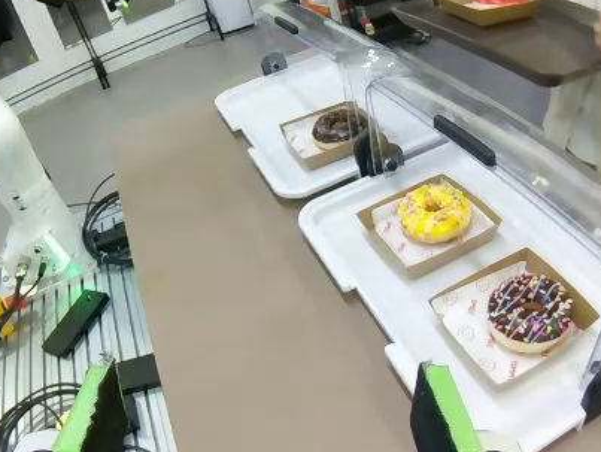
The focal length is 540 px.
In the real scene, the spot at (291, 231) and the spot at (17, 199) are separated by 0.575m, point to point.
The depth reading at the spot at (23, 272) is 0.996m.
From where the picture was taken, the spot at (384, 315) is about 0.600m away.
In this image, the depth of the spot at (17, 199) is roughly 0.953m.
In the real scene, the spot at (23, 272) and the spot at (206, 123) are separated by 0.492m, point to point.
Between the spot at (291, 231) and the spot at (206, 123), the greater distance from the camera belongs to the spot at (206, 123).
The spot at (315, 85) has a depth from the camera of 1.096m.
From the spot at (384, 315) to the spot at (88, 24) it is 4.141m.
